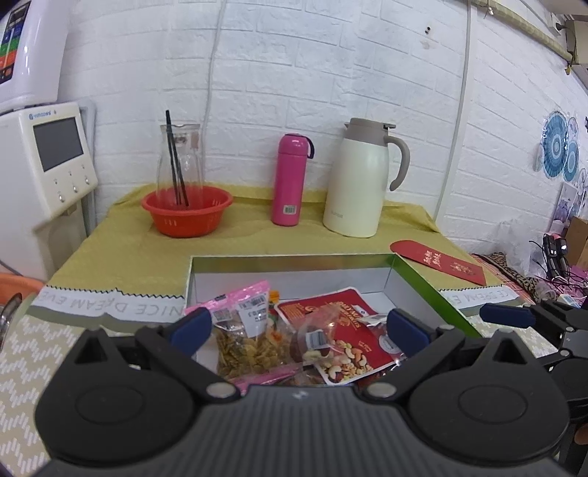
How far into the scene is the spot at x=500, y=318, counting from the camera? approximately 0.192 m
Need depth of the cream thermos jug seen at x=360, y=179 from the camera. approximately 0.556 m
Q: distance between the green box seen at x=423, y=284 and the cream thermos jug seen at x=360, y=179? approximately 0.299 m
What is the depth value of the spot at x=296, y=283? approximately 0.350 m
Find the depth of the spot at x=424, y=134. approximately 0.655 m
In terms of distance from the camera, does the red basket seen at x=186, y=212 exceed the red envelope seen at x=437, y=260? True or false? false
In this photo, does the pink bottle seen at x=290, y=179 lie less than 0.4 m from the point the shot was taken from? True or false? false
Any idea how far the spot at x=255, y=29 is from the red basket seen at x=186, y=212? approximately 0.436 m
